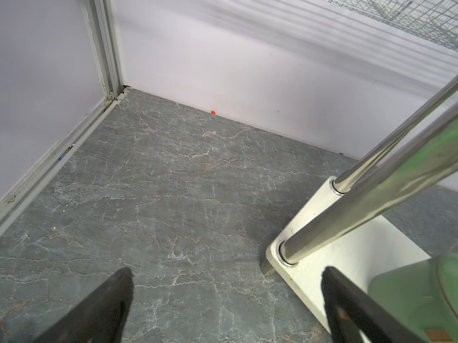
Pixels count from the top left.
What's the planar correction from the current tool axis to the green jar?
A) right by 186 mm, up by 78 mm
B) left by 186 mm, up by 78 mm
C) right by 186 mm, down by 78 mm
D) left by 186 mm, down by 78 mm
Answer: C
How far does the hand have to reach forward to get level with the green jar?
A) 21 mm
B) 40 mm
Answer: B
